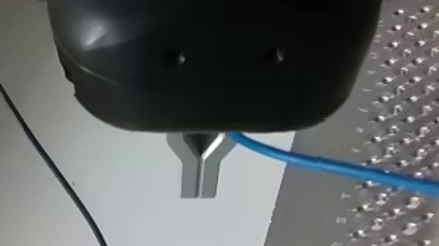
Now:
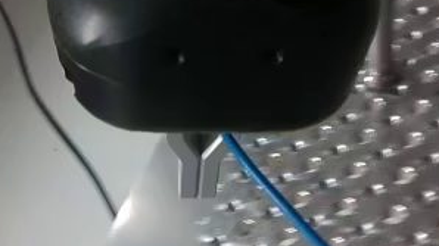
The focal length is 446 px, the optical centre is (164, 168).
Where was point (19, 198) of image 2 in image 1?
[43, 234]
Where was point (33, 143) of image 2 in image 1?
[51, 177]
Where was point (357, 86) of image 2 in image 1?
out of view
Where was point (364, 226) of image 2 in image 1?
out of view
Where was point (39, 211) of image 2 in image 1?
out of view
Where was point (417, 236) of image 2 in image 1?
out of view
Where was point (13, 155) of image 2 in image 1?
[33, 189]
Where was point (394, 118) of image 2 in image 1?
out of view
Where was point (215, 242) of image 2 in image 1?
out of view
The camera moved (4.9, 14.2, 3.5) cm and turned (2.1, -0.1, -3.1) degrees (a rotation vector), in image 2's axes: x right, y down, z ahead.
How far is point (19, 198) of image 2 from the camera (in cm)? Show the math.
In image 1: (43, 234)
Lens distortion: small
Corrected for the turn = (43, 234) rotated by (-2.1, 0.1, 3.1) degrees = (39, 244)
Disparity in y = 244 - 198 = 46 px
Pixels from centre = 244 - 168 = 76 px
Depth = (focal length * move down - pixels from centre * move ahead) / disparity = (446 * 14.2 - 76 * 3.5) / 46 = (6333.2 - 266) / 46 = 6067.2 / 46 = 131.9 cm
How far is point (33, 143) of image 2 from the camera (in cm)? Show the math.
In image 1: (51, 177)
Lens distortion: small
Corrected for the turn = (51, 177) rotated by (-2.1, 0.1, 3.1) degrees = (51, 187)
Disparity in y = 187 - 143 = 44 px
Pixels from centre = 187 - 168 = 19 px
Depth = (focal length * move down - pixels from centre * move ahead) / disparity = (446 * 14.2 - 19 * 3.5) / 44 = (6333.2 - 66.5) / 44 = 6266.7 / 44 = 142.4 cm
